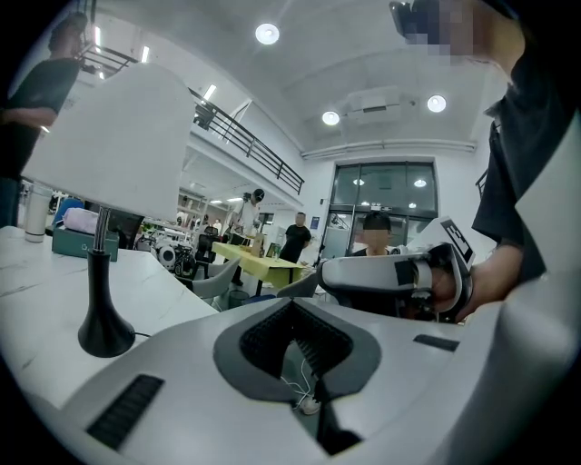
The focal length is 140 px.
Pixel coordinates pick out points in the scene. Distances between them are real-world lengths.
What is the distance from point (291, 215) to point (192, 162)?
3.74 m

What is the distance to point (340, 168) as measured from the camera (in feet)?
15.99

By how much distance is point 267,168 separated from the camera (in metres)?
3.85

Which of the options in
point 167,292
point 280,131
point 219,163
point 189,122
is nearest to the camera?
point 189,122

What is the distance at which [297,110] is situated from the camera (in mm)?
3672

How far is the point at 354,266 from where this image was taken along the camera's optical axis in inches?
3.86

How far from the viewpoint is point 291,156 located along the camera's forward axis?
15.583 feet

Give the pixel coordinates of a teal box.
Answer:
[78, 241]

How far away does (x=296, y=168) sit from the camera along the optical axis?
5.00 m

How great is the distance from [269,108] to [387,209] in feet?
15.98

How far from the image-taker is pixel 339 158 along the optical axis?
4575 millimetres

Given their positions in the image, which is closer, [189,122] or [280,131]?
[189,122]

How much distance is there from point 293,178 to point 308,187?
26.98 inches

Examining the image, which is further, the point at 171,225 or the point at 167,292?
the point at 171,225

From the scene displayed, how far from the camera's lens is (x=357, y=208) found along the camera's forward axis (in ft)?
13.83

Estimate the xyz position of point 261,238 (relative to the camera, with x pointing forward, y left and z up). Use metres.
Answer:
(1.496, 0.317, -0.067)

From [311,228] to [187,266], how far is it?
3817mm

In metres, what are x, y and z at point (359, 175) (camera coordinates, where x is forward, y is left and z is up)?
(4.404, -2.477, 2.026)
